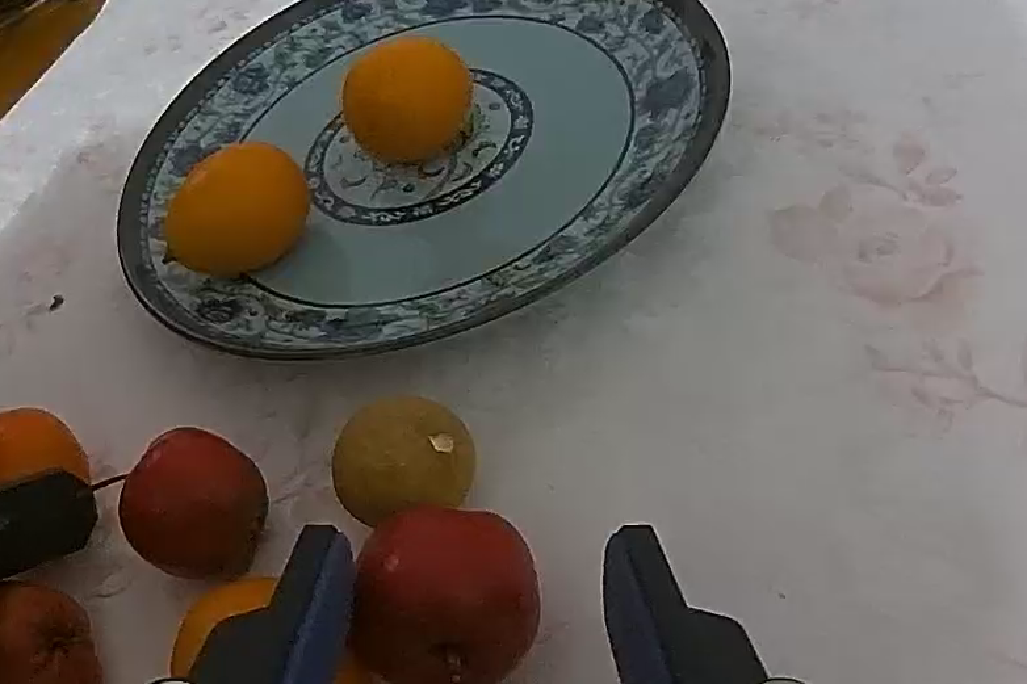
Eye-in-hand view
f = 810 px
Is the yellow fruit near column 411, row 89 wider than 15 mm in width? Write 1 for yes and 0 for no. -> 1
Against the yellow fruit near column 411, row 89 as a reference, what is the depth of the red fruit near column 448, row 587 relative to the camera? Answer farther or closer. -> closer
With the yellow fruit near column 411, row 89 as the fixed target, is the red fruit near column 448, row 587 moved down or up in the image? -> up
